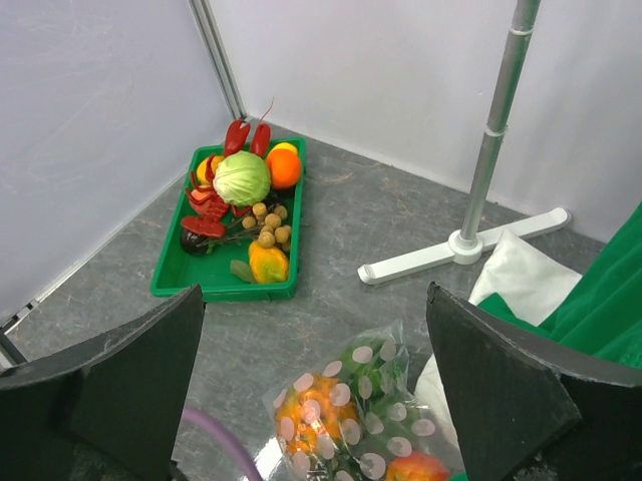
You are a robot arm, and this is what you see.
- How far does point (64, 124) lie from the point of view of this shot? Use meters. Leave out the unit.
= 0.730
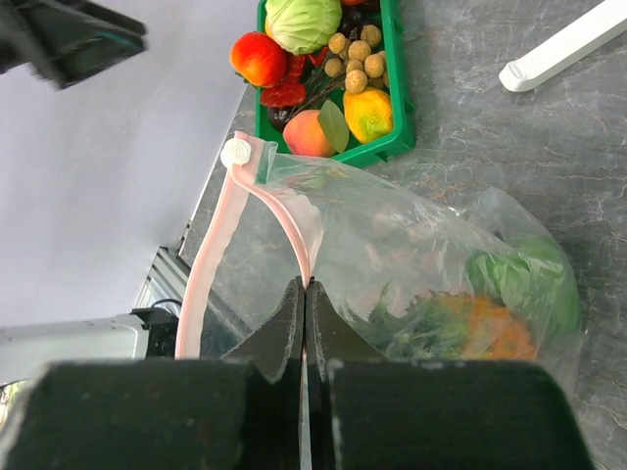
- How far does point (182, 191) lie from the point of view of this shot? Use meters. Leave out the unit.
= 0.838
